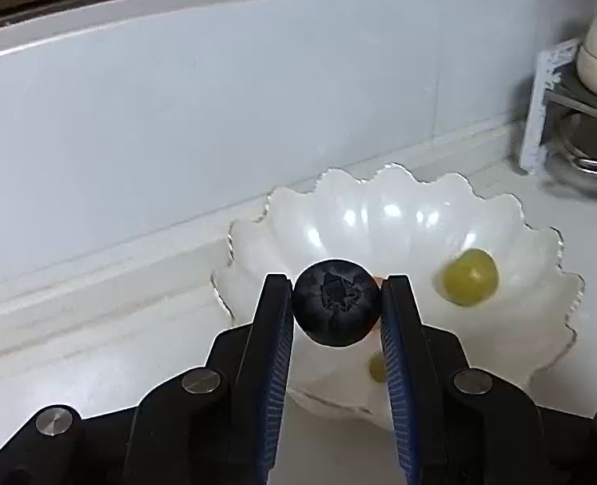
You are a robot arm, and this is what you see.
How much farther into the scene does the spot at column 45, row 236 lie than the dark blueberry located at column 336, row 313? 25.4 cm
What's the camera depth reading for the green grape located at column 470, row 277? 38.6 cm
how about the spot at column 190, row 330, is it farther than 70 cm from the camera
Return a boolean. false
